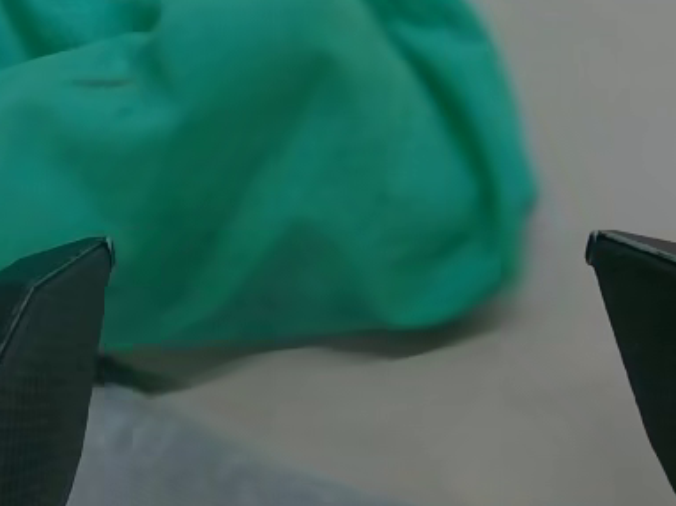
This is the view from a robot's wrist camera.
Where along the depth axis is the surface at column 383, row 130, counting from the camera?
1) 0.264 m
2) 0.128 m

2

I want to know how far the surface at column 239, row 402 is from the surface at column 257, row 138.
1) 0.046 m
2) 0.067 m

2

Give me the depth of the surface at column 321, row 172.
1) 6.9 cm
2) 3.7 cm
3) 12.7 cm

3

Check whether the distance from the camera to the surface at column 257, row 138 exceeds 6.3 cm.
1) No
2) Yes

2

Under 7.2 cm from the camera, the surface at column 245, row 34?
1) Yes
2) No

2

